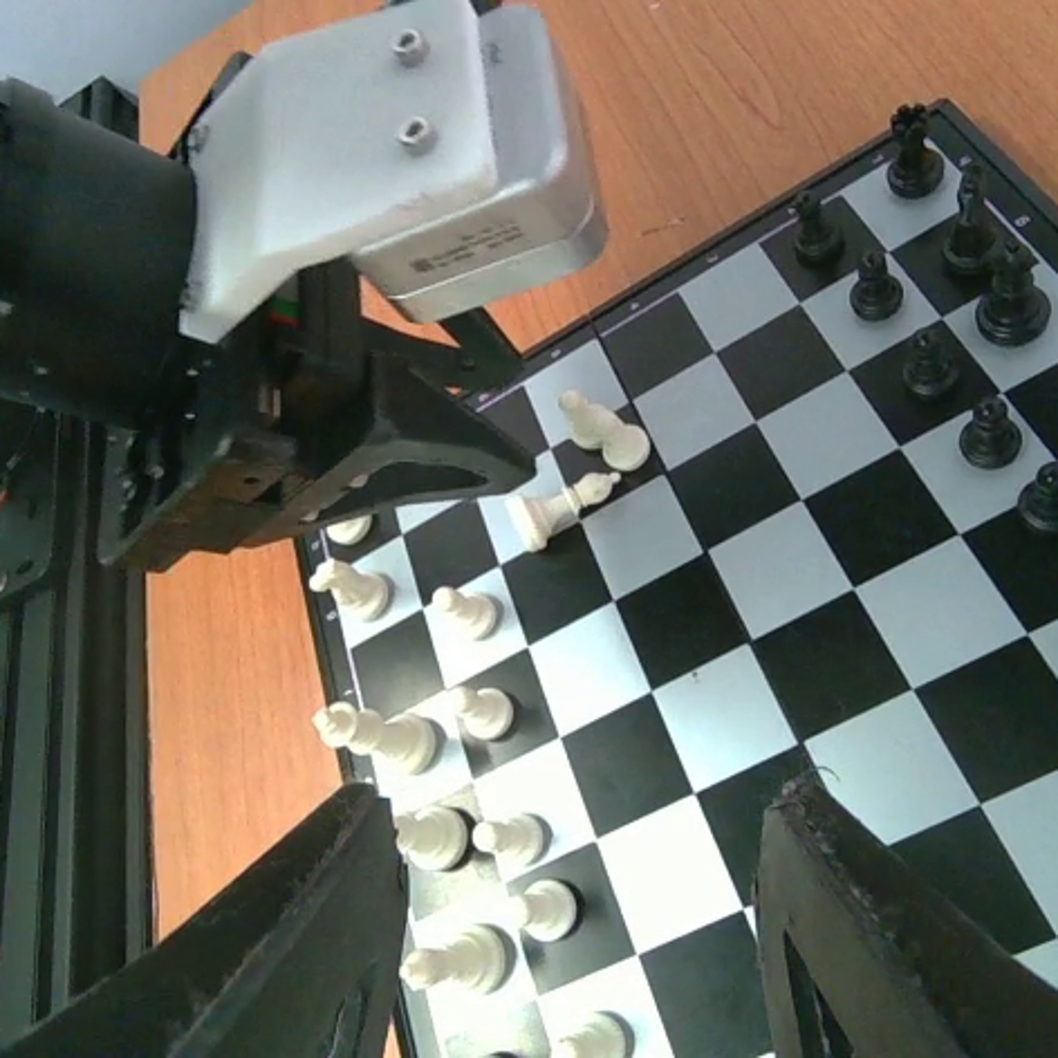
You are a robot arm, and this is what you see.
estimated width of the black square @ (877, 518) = 3 cm
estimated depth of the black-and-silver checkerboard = 25 cm
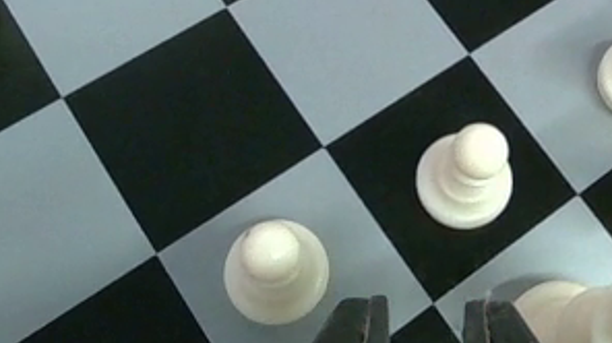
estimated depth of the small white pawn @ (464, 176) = 12 cm
